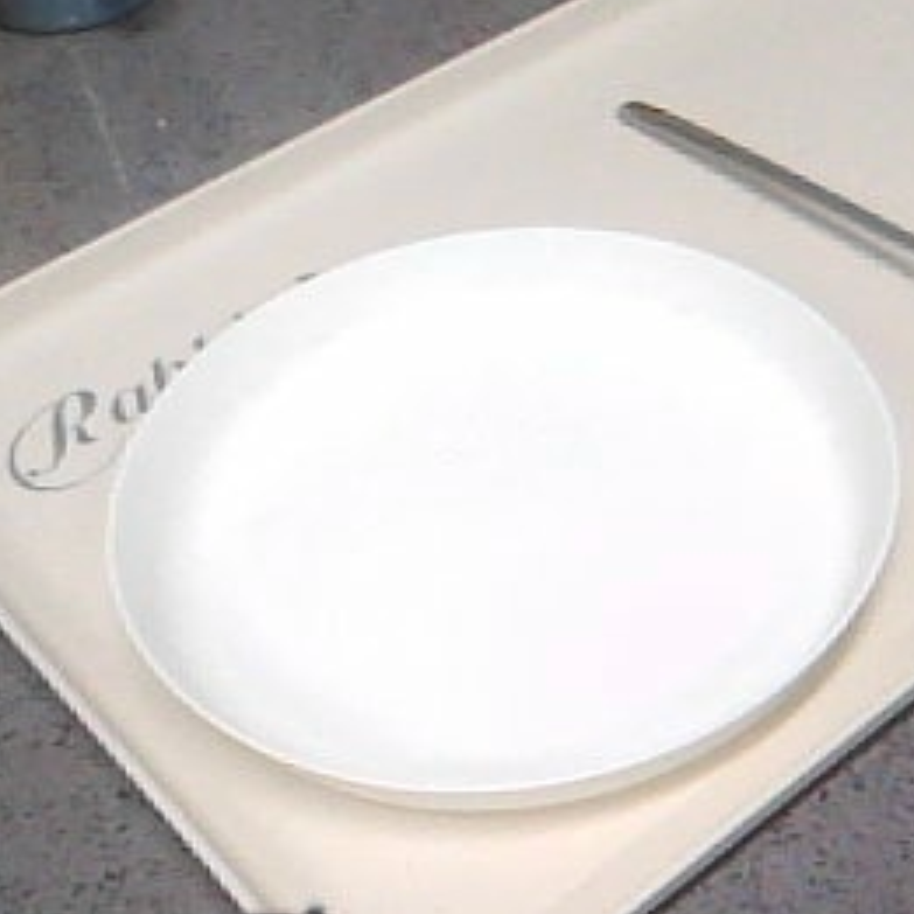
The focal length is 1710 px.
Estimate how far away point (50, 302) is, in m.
0.477
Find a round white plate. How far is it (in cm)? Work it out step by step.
Pixel: (499, 513)
Edges: (113, 516), (894, 516)
Apparent span = 894 − 113 = 781 px
Physical span ≈ 18.1 cm
Distance from the camera = focal length × physical span / apparent span = 1710 × 18.1 / 781 = 39.6 cm
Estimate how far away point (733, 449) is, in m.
0.422
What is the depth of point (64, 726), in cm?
38.7
